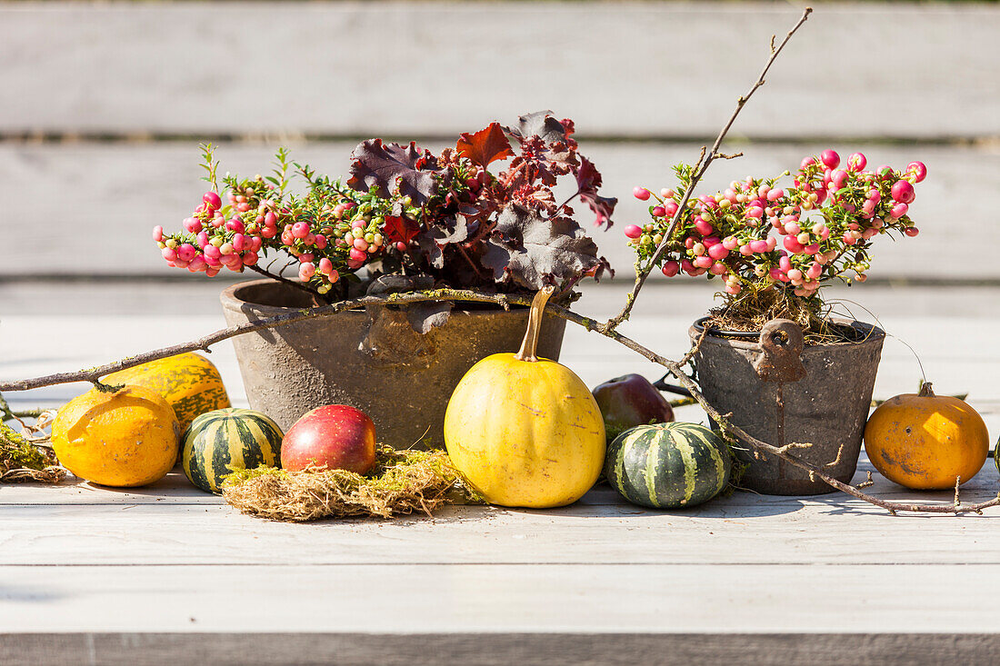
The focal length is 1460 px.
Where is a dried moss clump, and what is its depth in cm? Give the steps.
Position in the image: (350, 488)
Endpoints: (222, 496), (462, 482)
Size in the image = √((462 - 222)² + (496 - 482)²) = 240 px
Real size ≈ 18.0 cm
Distance = focal length × real size / size in the image = 1460 × 18.0 / 240 = 109.5 cm
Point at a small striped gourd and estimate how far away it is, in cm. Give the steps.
Position in the image: (668, 465)
Endpoints: (604, 466), (730, 463)
Size in the image = √((730 - 604)² + (466 - 463)²) = 126 px
Real size ≈ 9.4 cm
Distance = focal length × real size / size in the image = 1460 × 9.4 / 126 = 108.9 cm
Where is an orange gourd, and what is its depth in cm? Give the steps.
Position in the image: (117, 436)
Endpoints: (52, 435), (179, 437)
Size in the image = √((179 - 52)² + (437 - 435)²) = 127 px
Real size ≈ 9.9 cm
Distance = focal length × real size / size in the image = 1460 × 9.9 / 127 = 113.8 cm
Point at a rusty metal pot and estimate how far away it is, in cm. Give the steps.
Position in the image: (368, 358)
Endpoints: (236, 355), (557, 358)
Size in the image = √((557 - 236)² + (358 - 355)²) = 321 px
Real size ≈ 26.0 cm
Distance = focal length × real size / size in the image = 1460 × 26.0 / 321 = 118.3 cm
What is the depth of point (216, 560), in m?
1.002
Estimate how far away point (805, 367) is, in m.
1.100
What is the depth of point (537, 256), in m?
1.119
